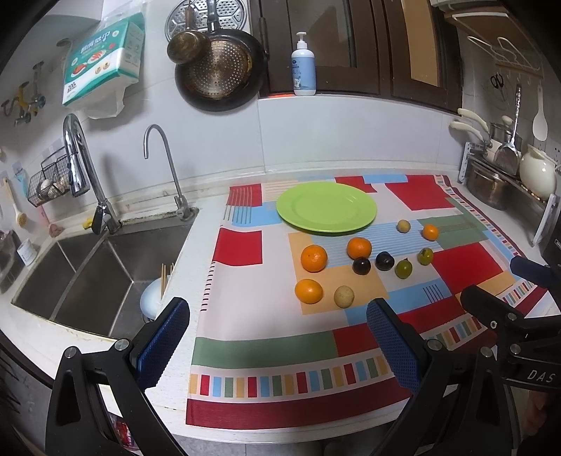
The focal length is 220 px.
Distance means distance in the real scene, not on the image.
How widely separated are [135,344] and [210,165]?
1.833 feet

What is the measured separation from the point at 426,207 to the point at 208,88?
0.61m

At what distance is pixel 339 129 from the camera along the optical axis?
50.8 centimetres

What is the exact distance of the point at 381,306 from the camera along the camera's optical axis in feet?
0.31

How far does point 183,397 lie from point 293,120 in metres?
0.59

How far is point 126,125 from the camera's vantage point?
0.44 meters

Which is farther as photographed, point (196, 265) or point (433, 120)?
point (433, 120)

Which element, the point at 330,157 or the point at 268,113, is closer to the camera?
the point at 268,113

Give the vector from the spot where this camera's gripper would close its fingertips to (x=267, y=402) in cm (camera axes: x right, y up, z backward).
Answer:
(-1.1, -13.5, -4.5)

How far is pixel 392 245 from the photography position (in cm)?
35.2

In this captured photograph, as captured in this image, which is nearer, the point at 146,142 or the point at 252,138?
the point at 146,142

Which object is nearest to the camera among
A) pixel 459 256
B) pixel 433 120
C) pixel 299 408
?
pixel 299 408

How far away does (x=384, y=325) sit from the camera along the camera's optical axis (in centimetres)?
8.5

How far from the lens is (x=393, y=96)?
49.2cm

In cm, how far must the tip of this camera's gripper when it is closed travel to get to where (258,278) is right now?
19.6

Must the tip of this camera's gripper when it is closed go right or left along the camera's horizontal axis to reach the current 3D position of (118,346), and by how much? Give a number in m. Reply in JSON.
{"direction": "left", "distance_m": 0.063}

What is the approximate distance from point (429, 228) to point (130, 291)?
0.84m

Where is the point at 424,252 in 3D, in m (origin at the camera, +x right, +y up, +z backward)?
(0.243, -0.024, -0.298)

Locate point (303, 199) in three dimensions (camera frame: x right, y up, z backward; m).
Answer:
(0.060, 0.091, -0.497)

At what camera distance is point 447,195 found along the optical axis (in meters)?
0.50

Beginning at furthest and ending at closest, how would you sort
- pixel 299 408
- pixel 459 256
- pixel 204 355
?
pixel 459 256, pixel 204 355, pixel 299 408

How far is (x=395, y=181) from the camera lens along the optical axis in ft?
1.83

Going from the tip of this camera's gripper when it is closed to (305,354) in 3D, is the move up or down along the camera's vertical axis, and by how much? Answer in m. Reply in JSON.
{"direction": "down", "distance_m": 0.098}

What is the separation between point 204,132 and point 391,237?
507 millimetres

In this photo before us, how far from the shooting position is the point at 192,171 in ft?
1.82

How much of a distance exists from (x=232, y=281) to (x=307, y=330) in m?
0.14

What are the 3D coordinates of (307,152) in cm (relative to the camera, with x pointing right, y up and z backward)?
(8.0, 23.2, -54.5)
